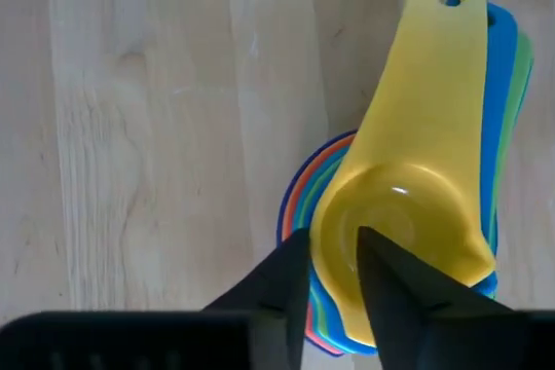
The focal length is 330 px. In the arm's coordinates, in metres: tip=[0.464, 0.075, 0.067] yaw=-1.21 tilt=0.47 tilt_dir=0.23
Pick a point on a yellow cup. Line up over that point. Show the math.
Yellow cup: pixel (427, 195)
Where the gripper would land: (336, 245)
Gap right in the picture ≈ 0.031 m
Gap up in the picture ≈ 0.017 m
Picture right, in the arm's axes = (cos(yaw), sin(yaw)) = (cos(-1.21), sin(-1.21)) = (0.353, -0.936)
Picture up, in the arm's axes = (-sin(yaw), cos(yaw)) = (0.936, 0.353)
Move = gap right × picture right + gap up × picture up = 0.031 × (0.353, -0.936) + 0.017 × (0.936, 0.353) = (0.027, -0.023) m
New position = tip + move = (0.464, 0.075) + (0.027, -0.023) = (0.491, 0.052) m
Length of the move = √(0.027² + (-0.023)²) = 0.035 m
Lined up before the move (within 0.02 m)? 0.035 ≥ 0.02, so no
